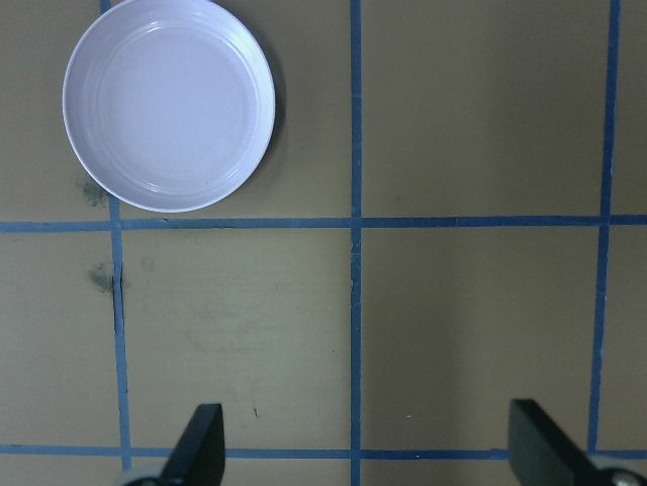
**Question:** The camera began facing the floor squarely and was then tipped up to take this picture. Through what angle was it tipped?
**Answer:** 6 degrees

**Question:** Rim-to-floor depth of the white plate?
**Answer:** 2.1 cm

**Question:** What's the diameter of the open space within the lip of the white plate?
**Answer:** 18.5 cm

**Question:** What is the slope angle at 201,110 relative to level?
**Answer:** 0 degrees

